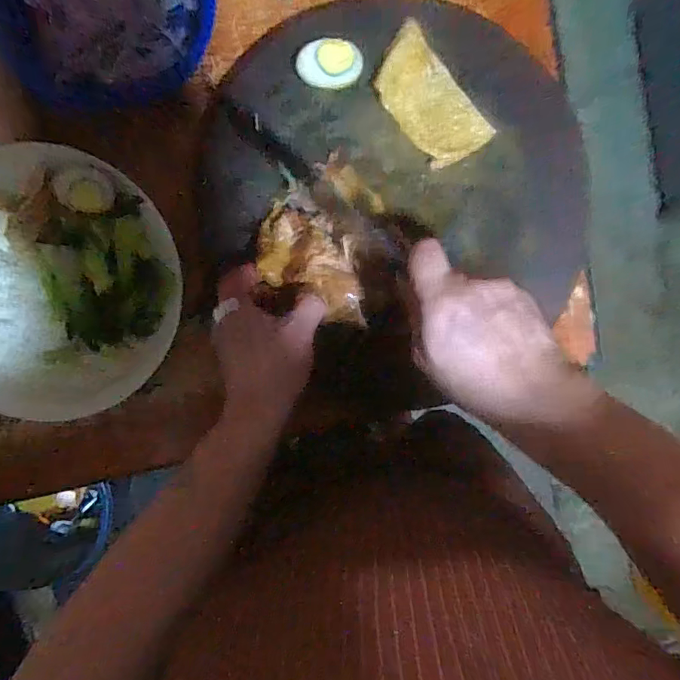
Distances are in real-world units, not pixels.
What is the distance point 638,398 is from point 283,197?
1.470 meters

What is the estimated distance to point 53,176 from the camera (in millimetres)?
416

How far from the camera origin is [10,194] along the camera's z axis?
0.425 meters

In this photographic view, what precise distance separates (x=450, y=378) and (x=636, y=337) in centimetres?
145.0

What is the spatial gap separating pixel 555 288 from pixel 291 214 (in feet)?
0.868

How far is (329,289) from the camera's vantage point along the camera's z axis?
40.3 cm

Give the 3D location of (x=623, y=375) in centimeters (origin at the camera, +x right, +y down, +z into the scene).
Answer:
(91.2, 11.5, 151.6)

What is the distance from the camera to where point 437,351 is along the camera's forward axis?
0.291 meters

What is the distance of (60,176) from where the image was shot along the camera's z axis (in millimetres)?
415

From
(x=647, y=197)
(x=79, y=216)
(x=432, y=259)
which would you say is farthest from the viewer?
(x=647, y=197)

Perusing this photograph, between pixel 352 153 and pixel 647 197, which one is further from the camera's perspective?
pixel 647 197

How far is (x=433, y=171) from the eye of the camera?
43.1 cm

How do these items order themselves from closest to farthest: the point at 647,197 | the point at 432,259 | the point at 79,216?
the point at 432,259
the point at 79,216
the point at 647,197

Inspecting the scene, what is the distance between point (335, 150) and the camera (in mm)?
423

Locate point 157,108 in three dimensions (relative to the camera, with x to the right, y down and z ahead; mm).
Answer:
(-168, -213, 434)

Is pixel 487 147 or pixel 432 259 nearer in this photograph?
pixel 432 259

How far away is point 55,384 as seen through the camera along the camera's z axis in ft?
1.434

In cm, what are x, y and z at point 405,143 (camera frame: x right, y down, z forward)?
(5.9, -17.9, 42.9)

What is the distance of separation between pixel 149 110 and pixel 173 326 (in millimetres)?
199

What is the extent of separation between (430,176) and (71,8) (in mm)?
339

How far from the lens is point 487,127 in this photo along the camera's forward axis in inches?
16.87

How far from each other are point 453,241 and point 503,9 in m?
0.235

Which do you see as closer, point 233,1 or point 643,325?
point 233,1
